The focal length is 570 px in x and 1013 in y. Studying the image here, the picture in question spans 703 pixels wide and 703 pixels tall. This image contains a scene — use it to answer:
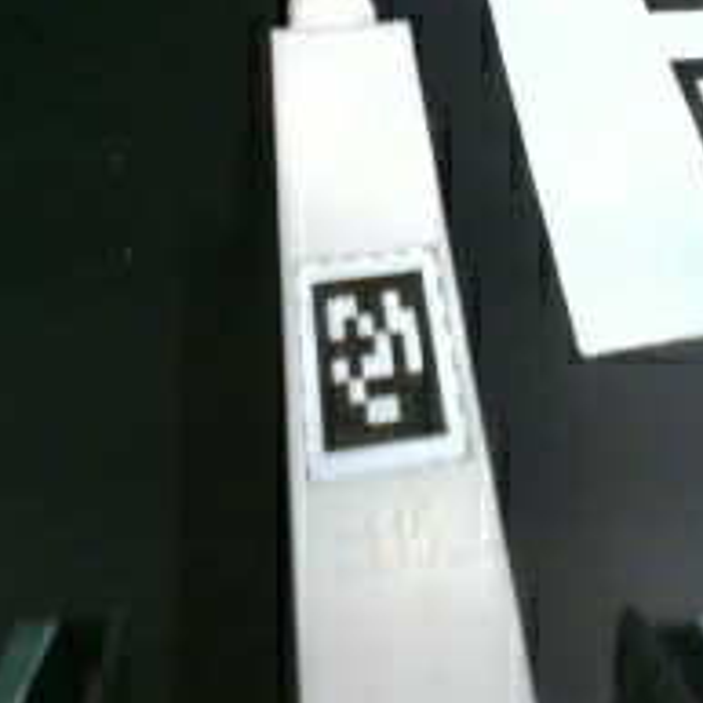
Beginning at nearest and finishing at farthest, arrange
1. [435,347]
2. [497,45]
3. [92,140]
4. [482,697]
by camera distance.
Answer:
[482,697], [435,347], [92,140], [497,45]

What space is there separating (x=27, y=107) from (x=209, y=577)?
0.10 metres

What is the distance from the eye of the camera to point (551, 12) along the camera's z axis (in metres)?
0.18

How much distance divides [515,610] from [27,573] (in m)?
0.09

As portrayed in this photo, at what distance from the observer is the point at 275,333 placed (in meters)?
0.13

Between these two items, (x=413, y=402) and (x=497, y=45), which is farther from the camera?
(x=497, y=45)

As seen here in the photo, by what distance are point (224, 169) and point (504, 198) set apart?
7.4cm

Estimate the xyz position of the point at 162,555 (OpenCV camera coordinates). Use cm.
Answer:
(-3.7, 2.2, 11.2)

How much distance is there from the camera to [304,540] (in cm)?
8.1

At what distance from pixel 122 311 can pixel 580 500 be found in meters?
0.10

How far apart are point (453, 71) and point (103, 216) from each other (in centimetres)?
10.0

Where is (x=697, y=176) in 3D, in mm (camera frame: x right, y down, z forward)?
(94, -27, 159)

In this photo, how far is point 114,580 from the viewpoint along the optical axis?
4.32 inches

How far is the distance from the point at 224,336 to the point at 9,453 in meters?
0.05

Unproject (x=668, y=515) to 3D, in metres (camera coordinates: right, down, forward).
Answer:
(0.066, 0.019, 0.121)

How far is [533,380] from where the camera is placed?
132mm

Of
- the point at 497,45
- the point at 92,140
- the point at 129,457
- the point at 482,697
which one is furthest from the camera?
the point at 497,45

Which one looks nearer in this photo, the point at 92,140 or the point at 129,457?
the point at 129,457

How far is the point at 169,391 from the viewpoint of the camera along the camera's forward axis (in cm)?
12.6

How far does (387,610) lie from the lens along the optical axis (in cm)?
7.8

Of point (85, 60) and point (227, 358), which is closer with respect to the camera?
point (227, 358)

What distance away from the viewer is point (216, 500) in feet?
0.38

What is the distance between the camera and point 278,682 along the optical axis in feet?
0.34
